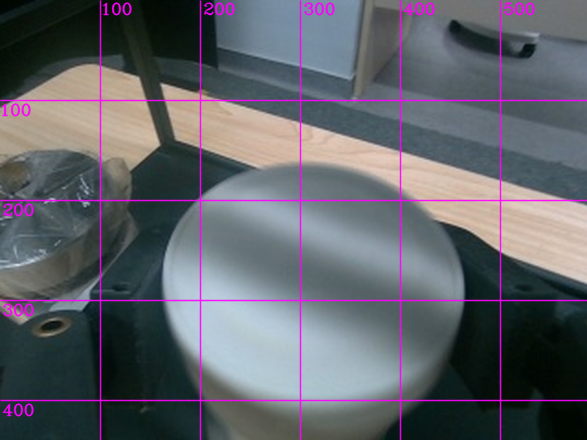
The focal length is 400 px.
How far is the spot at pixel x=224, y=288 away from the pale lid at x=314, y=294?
0.7 inches
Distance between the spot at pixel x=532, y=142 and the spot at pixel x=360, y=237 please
63.0 inches
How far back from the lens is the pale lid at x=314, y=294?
3.1 inches
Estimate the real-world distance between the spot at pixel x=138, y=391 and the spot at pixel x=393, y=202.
2.7 inches
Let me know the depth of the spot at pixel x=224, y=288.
3.1 inches
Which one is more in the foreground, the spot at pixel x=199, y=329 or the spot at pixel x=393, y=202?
the spot at pixel x=199, y=329
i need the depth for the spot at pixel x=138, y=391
2.9 inches
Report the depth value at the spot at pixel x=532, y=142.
56.6 inches
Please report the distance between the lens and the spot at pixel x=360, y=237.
3.5 inches
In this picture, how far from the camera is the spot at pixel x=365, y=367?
2.7 inches
